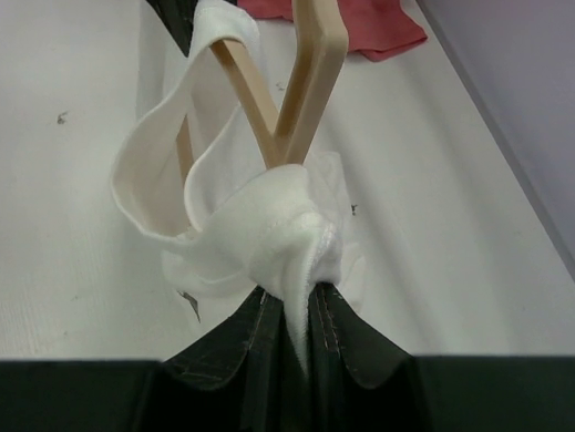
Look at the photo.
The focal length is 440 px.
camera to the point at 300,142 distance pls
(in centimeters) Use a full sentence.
The camera is separated from the point at 300,142 by 13.3 cm.
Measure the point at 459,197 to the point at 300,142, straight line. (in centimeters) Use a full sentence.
The point at 300,142 lies at a distance from the point at 459,197 of about 49.6 cm.
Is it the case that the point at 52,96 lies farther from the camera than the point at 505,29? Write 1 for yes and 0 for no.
0
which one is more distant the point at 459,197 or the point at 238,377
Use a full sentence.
As for the point at 459,197 and the point at 238,377, the farther away is the point at 459,197.
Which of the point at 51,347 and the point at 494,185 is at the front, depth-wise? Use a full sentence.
Between the point at 51,347 and the point at 494,185, the one more in the foreground is the point at 51,347.
